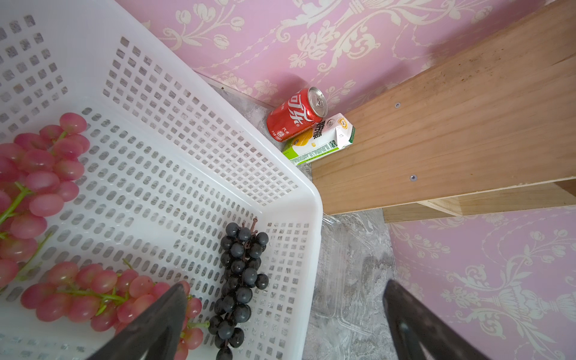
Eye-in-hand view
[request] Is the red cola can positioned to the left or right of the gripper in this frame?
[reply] Right
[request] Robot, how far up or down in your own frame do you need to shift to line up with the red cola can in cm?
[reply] 1.7 cm up
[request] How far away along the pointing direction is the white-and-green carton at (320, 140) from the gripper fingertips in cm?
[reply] 29.6 cm
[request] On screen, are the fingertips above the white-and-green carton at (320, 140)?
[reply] No
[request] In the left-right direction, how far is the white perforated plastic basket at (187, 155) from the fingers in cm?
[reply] 13.7 cm to the left
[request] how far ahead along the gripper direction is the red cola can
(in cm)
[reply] 30.2 cm
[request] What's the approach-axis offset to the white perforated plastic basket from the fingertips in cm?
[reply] 20.1 cm
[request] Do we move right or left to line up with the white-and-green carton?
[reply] Right
